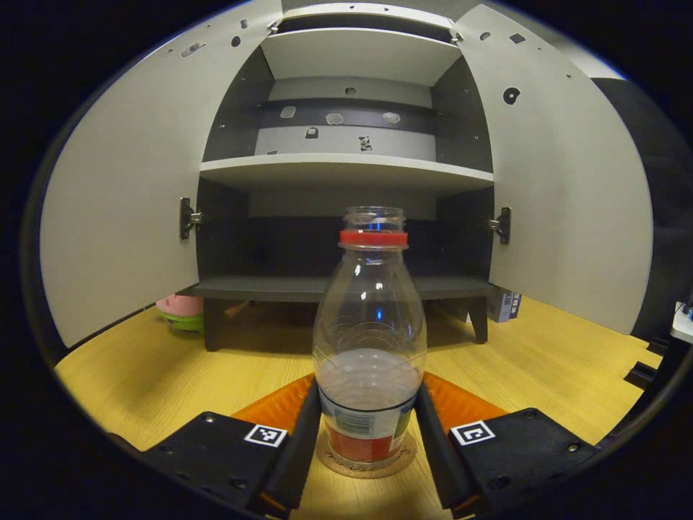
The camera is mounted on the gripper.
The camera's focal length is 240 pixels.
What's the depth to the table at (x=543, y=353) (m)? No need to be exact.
0.26 metres
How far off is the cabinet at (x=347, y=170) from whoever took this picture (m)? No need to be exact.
0.32 metres
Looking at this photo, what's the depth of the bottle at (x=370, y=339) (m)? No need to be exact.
0.09 metres
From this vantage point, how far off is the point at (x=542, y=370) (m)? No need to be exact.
0.22 metres
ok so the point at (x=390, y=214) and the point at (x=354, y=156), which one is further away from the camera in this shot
the point at (x=354, y=156)
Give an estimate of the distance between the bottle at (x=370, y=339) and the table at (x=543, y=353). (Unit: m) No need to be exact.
0.39 metres
